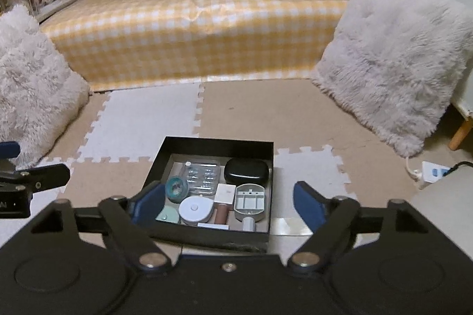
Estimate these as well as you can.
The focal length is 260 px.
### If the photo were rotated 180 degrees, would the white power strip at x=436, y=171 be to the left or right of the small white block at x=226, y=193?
Left

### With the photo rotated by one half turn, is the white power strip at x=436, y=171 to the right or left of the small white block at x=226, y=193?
Left

